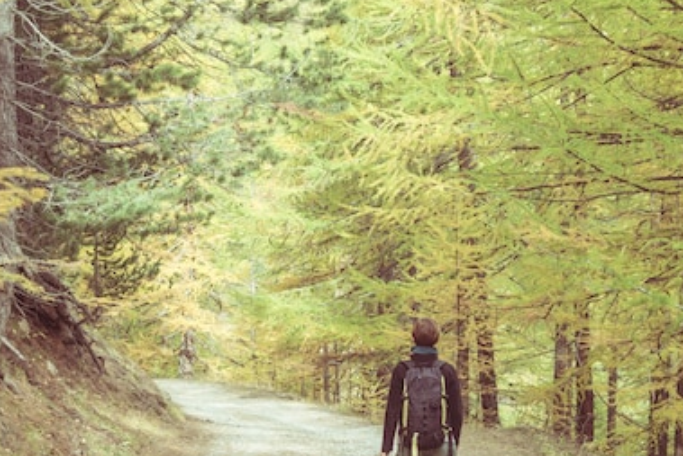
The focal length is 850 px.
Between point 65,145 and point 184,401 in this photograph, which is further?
point 184,401

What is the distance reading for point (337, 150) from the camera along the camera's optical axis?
18.2m

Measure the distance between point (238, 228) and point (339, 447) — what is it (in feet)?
20.5

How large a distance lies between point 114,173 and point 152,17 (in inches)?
87.9

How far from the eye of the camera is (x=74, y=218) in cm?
1062

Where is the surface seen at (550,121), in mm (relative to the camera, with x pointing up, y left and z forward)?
(1103, -2177, 8801)

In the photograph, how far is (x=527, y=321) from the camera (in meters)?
13.2

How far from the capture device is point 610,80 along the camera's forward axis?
880 cm

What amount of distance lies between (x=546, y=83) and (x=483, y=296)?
679 centimetres

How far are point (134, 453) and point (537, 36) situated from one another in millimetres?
7629

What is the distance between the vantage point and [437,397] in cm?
716

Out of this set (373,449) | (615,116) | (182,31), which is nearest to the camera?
(615,116)

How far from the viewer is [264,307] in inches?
732

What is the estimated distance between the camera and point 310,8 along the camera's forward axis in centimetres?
1198

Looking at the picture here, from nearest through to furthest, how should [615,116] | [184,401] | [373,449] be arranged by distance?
1. [615,116]
2. [373,449]
3. [184,401]

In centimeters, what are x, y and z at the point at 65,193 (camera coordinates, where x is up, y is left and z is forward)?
(43, 353, 1104)

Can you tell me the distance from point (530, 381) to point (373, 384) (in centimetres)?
950

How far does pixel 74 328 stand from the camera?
13889mm

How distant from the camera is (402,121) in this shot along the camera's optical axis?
40.8 feet

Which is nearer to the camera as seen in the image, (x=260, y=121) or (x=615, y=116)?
(x=615, y=116)

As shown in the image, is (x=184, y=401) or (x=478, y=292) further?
(x=184, y=401)

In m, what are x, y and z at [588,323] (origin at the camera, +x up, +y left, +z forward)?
(-1.43, -3.70, 12.47)

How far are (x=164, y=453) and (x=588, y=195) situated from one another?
715 cm
